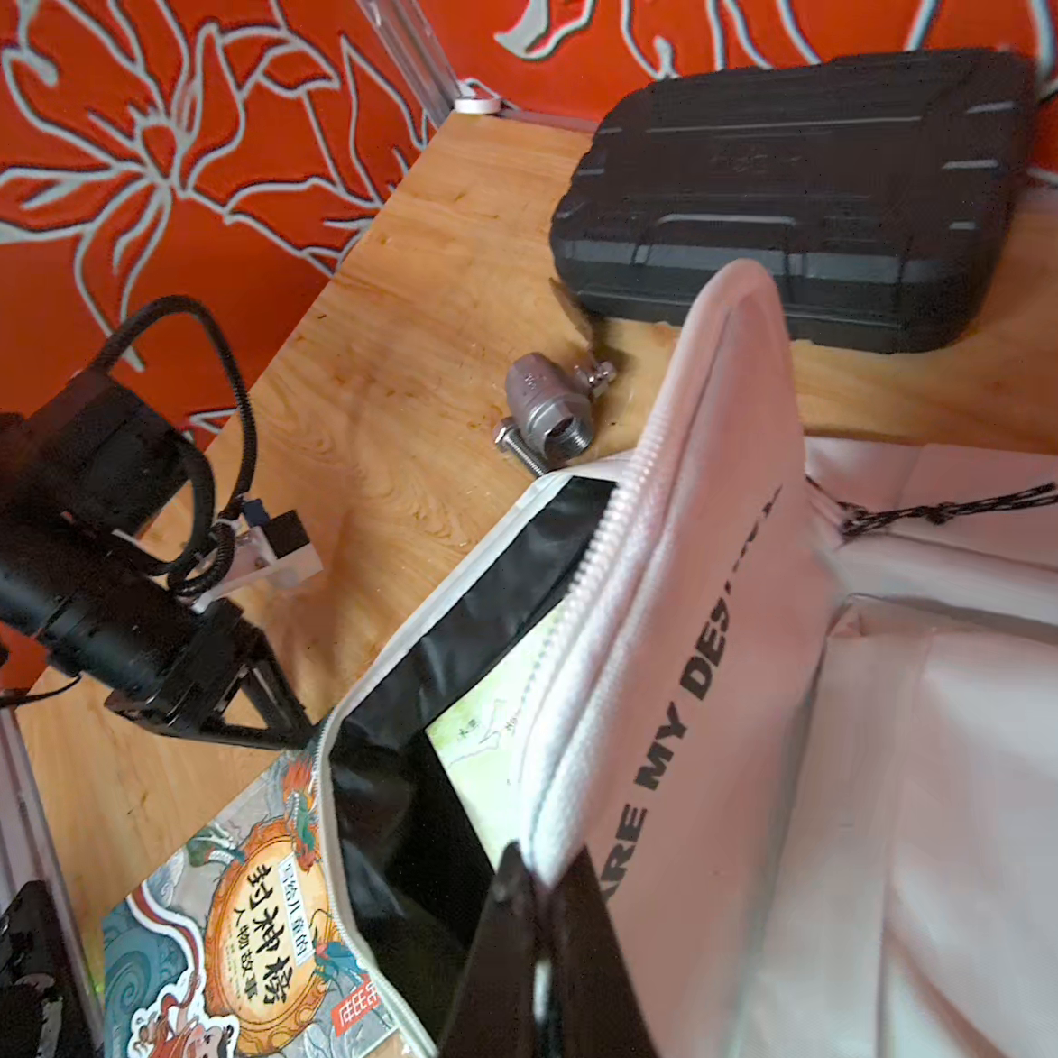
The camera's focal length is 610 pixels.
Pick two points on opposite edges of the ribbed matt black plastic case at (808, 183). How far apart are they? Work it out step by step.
Real size ≈ 24.1 cm
Endpoints: (585, 154), (1010, 211)
Size in pixels = sqrt((1010 - 585)^2 + (211 - 154)^2) = 429 px
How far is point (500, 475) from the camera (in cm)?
42.7
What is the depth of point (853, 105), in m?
0.324
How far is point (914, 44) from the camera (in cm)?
33.4
